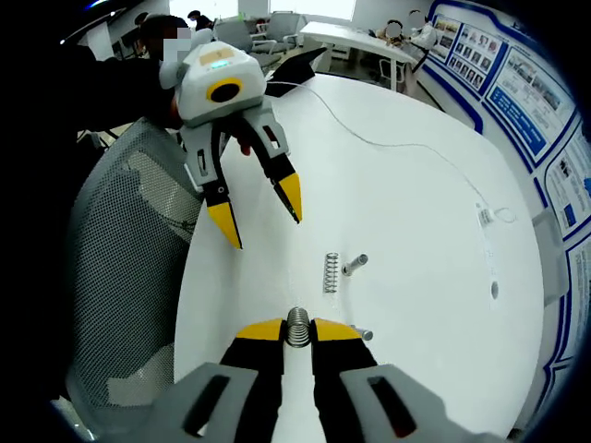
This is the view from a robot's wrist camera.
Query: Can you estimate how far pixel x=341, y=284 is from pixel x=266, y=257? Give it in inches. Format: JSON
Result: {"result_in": 4.1}
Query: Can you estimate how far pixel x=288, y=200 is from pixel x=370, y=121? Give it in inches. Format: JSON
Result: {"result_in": 14.5}
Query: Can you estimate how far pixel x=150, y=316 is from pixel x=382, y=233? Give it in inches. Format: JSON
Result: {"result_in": 14.9}
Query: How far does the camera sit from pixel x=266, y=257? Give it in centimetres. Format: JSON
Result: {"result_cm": 25.2}
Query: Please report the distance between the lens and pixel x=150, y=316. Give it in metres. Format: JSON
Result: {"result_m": 0.207}
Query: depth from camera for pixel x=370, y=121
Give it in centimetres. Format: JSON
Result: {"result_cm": 40.2}
